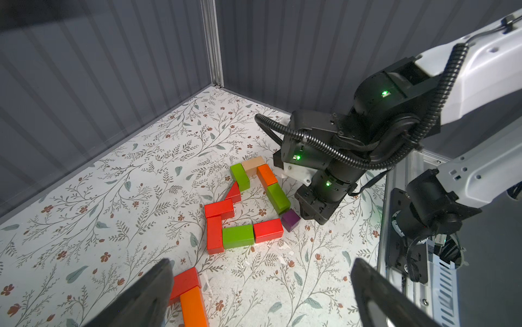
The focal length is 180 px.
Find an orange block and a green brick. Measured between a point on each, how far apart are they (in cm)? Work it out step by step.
Orange block: at (193, 303), depth ≈ 28.5 cm
Green brick: at (238, 236), depth ≈ 35.5 cm
Gap across the image ≈ 9.5 cm
Depth gap = 35.5 - 28.5 = 7.0 cm
Total distance = √(gap across the image² + depth gap²) = √(9.5² + 7.0²) = 11.8 cm
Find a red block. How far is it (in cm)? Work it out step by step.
Position in the image: (269, 230)
Opposite edges: (254, 233), (282, 227)
Size in pixels = √((282 - 254)² + (233 - 227)²) = 29 px
True size ≈ 5.9 cm
Depth = focal length · true size / size in pixels = 180 · 5.9 / 29 = 36.6 cm
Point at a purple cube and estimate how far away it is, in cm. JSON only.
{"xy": [291, 219], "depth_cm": 39.1}
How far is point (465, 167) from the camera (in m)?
0.278
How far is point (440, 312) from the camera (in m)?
0.315
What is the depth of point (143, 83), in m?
0.566
